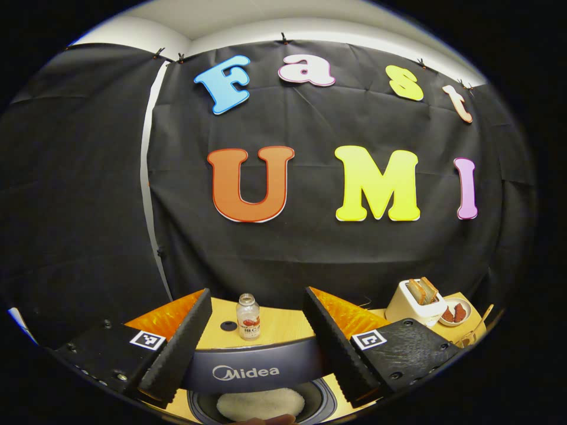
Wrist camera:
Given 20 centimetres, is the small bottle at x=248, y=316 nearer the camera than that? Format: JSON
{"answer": false}
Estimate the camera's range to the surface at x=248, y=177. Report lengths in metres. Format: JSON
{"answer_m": 0.593}
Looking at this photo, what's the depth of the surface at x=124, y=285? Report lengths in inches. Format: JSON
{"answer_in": 18.8}
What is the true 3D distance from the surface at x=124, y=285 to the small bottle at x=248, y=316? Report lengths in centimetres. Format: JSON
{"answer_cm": 52.6}
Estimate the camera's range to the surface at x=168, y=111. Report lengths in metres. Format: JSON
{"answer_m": 0.575}
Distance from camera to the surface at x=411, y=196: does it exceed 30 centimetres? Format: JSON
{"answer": true}
